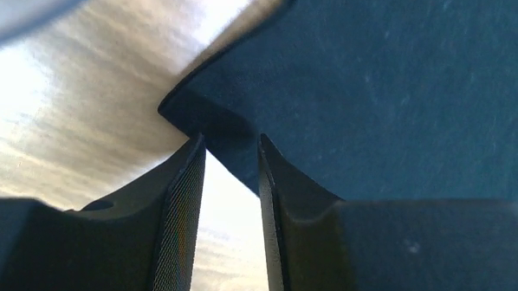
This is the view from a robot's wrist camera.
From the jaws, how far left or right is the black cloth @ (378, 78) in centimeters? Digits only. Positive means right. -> +7.5
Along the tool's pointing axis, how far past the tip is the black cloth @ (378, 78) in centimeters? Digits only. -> 3.6
